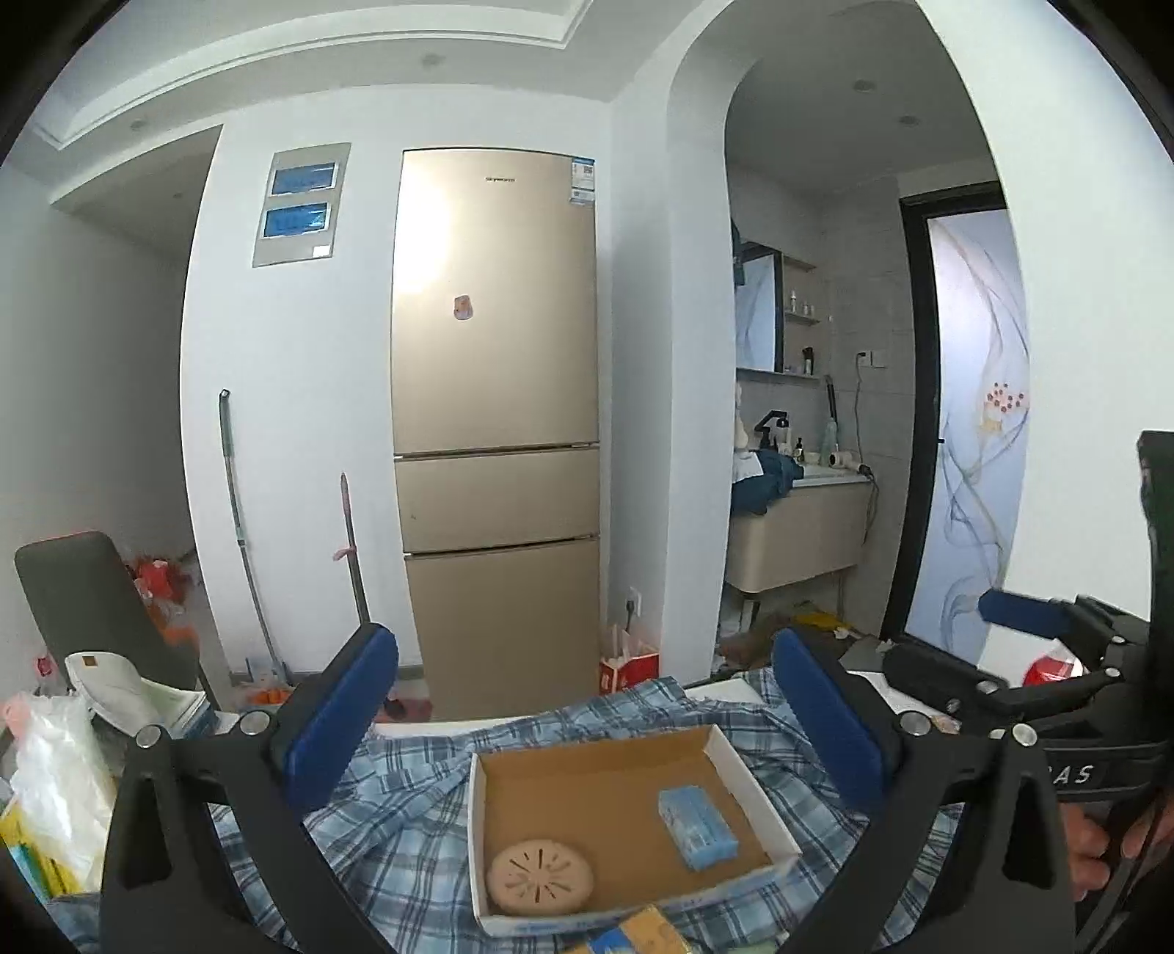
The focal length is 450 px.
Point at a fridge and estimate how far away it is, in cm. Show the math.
Location: (495, 376)
Edges: (393, 435), (597, 431)
Apparent size = √((597 − 393)² + (435 − 431)²) = 204 px
True size ≈ 51.7 cm
Depth = focal length × true size / apparent size = 450 × 51.7 / 204 = 114.0 cm
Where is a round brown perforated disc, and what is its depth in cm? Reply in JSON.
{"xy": [544, 879], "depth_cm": 24.9}
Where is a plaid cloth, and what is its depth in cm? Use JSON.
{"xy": [389, 833], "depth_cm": 28.1}
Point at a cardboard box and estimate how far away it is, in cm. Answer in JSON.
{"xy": [588, 796], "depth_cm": 35.8}
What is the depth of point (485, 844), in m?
0.292
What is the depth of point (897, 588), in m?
1.768
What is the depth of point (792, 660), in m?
0.095
